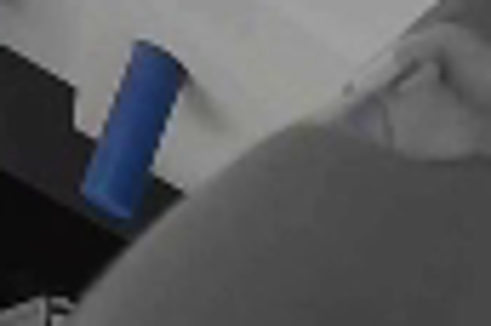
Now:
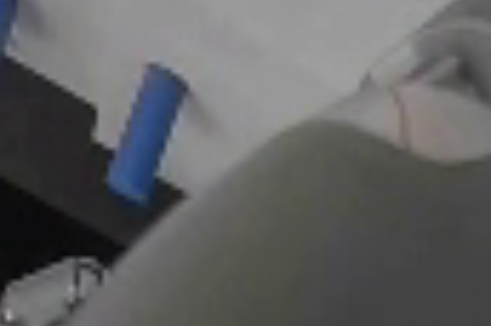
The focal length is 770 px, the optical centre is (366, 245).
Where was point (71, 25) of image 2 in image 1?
out of view
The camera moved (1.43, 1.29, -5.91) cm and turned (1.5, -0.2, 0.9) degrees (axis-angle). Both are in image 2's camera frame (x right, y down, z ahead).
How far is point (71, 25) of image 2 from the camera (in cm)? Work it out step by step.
Same point in image 1: out of view, so can't triangulate
Depth ≈ 29.4 cm
